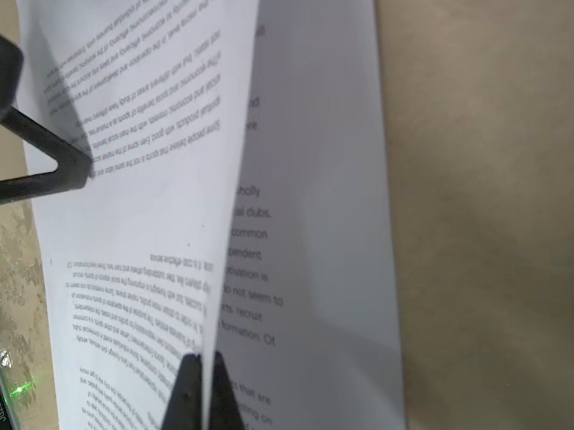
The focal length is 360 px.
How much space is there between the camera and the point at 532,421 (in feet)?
0.303

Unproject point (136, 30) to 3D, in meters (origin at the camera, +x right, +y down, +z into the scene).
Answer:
(-0.061, -0.071, 0.132)

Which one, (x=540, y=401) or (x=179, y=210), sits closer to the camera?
(x=540, y=401)

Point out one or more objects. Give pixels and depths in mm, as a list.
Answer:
- top sheet (137, 133): 141 mm

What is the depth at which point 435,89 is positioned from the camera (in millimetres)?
88

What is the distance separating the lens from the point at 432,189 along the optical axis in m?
0.092

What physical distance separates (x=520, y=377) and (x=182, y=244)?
9.8 centimetres

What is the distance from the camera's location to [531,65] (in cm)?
8.0

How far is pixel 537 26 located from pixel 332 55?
0.039 metres

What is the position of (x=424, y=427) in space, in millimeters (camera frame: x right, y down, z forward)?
(31, 47, 104)

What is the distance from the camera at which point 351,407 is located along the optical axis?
0.370 feet

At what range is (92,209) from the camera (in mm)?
166

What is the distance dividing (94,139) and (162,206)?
5.6cm

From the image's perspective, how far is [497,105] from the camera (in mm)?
83

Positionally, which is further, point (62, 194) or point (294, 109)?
point (62, 194)

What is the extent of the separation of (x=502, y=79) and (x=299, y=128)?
0.045m

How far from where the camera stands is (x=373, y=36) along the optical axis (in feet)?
0.299
